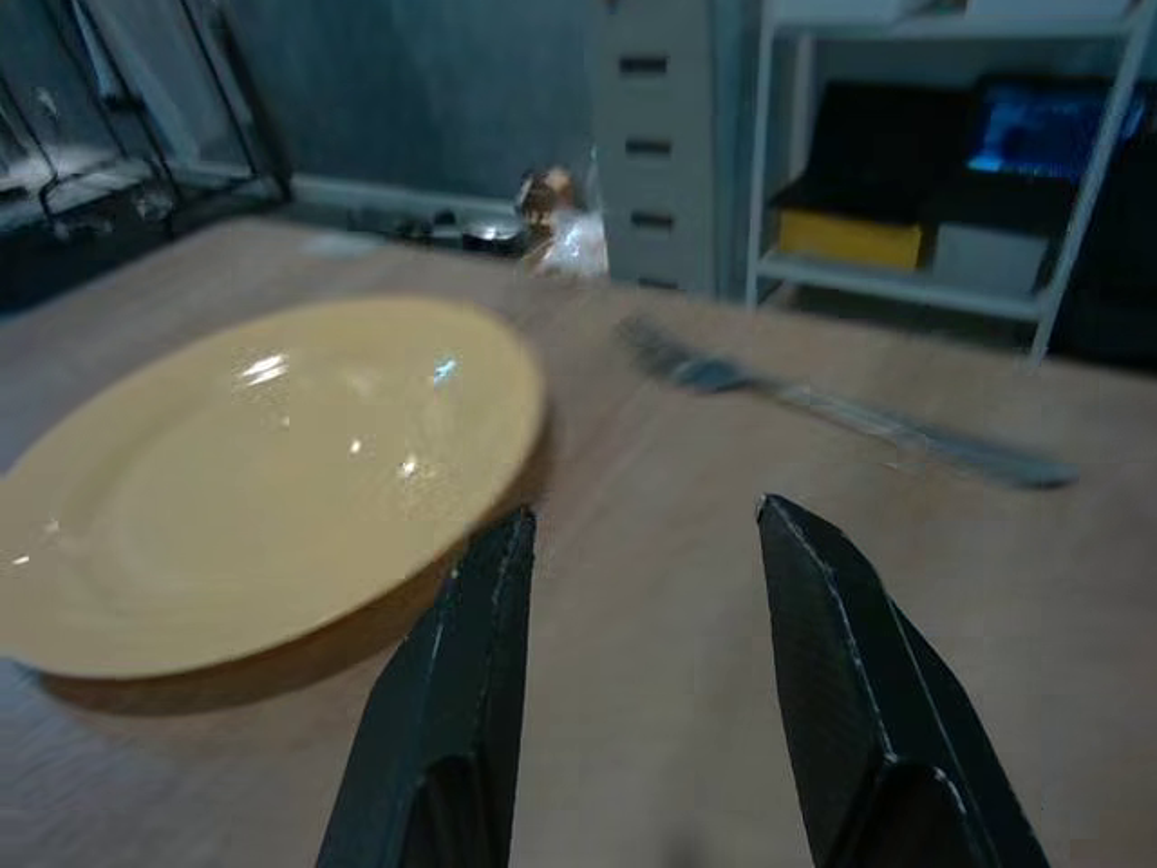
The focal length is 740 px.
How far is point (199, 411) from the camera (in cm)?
28.6
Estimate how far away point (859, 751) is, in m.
0.068
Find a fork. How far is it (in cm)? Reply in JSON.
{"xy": [850, 415], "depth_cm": 24.8}
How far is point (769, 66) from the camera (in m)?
1.236
